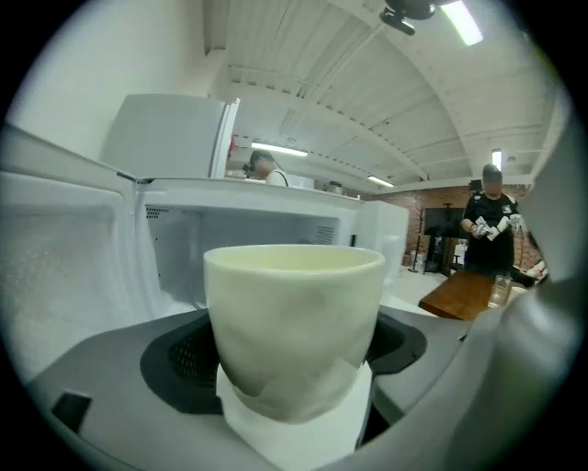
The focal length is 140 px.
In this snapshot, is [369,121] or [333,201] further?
[369,121]

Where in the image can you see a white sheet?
(294, 428)

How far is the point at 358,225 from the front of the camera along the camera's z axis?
0.223 meters

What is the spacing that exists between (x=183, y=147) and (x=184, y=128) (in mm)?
87

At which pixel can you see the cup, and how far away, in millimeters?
(294, 314), 46 millimeters

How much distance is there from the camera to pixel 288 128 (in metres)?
2.502

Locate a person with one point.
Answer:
(491, 216)

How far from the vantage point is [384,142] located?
237.8cm

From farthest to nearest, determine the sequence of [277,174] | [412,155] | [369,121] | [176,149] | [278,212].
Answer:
[412,155] → [369,121] → [277,174] → [176,149] → [278,212]

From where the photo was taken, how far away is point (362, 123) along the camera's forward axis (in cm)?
205.8

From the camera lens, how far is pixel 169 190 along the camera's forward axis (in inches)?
5.20

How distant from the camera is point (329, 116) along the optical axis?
1906mm

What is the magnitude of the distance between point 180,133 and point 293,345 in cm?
70.2

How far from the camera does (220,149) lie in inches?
18.17

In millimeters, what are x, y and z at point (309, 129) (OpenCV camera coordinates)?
(293, -2207, 2485)

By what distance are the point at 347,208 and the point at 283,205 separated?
0.105 meters

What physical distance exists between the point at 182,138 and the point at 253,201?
0.549 meters

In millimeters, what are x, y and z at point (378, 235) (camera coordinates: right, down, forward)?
(131, 0, 198)

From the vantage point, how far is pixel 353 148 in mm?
2971

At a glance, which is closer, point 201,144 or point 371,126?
point 201,144
